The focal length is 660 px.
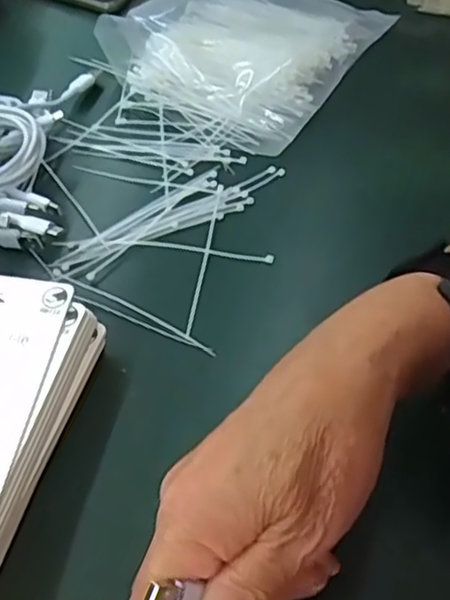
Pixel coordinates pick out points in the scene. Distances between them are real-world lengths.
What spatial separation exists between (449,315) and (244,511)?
0.398ft

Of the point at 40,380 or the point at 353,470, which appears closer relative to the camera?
the point at 353,470

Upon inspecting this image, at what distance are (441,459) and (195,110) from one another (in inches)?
11.79

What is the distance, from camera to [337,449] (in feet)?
0.839

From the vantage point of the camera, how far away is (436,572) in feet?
1.130

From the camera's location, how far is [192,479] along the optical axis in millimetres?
260

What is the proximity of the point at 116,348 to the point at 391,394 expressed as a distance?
0.176 metres

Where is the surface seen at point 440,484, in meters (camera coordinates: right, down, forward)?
(0.111, 0.094, 0.349)

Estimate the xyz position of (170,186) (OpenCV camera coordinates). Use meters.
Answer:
(-0.038, -0.079, 0.458)

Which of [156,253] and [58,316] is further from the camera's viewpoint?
[156,253]

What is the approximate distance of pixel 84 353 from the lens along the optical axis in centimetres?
36.2

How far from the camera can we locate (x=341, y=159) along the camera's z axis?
480 millimetres

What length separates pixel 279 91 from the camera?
0.488 m

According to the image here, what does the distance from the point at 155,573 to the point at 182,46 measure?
1.272 feet

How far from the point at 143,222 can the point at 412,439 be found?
0.215 m

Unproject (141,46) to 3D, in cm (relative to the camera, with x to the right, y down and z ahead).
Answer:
(-6.5, -19.7, 50.0)

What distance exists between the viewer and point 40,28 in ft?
2.007

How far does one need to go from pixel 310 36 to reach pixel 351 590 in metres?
0.402

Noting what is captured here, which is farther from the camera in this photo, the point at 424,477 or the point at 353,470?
the point at 424,477

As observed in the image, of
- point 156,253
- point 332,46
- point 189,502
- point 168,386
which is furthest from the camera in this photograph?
point 332,46

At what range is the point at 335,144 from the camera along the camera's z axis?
0.484m

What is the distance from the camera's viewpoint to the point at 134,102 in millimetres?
501

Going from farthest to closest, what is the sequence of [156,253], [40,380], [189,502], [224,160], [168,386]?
1. [224,160]
2. [156,253]
3. [168,386]
4. [40,380]
5. [189,502]
